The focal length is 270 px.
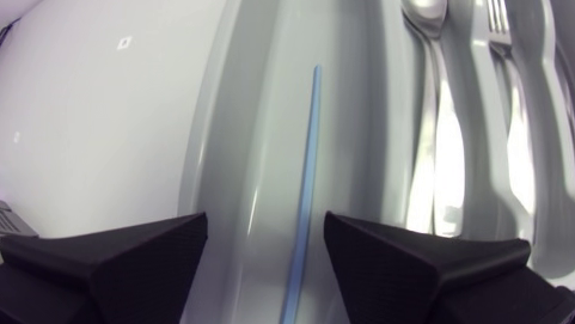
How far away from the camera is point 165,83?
0.631 ft

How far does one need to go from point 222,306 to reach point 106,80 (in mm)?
224

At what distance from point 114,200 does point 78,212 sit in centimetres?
5.0

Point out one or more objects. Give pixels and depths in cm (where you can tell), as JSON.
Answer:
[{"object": "metal fork", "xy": [501, 30]}, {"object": "shiny metal spoon", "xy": [422, 19], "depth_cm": 15.0}, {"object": "thin blue stick", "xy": [305, 199], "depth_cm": 14.7}]

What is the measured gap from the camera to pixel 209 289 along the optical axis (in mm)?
122

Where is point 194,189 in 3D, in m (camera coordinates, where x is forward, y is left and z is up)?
(0.111, 0.040, -0.012)

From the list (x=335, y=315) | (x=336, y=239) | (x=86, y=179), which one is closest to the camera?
(x=336, y=239)

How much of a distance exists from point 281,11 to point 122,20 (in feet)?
0.64

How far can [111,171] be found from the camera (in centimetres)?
18.2

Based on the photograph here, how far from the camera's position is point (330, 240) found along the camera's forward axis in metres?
0.11

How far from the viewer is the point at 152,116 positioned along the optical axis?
7.32 inches

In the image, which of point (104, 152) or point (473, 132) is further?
point (104, 152)

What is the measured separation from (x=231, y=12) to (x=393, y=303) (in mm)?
146

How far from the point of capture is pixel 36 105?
24.0cm

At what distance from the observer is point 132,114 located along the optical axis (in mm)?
192

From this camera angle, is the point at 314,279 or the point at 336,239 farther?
the point at 314,279

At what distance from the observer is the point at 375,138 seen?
12.2 cm

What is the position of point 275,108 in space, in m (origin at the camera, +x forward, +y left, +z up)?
(0.165, 0.007, 0.033)
